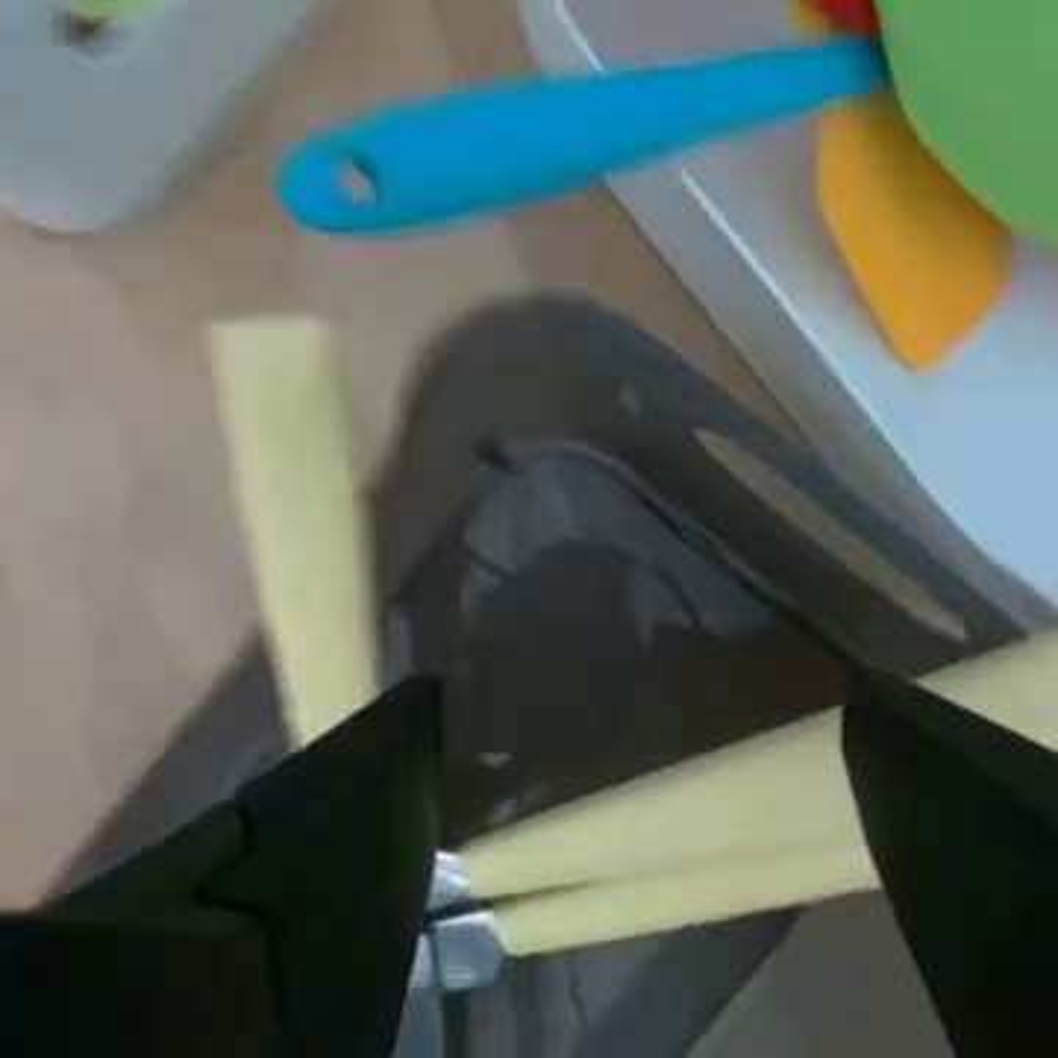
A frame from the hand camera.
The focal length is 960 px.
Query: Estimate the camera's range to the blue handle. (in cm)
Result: 14.3 cm
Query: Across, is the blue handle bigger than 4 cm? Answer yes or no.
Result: No
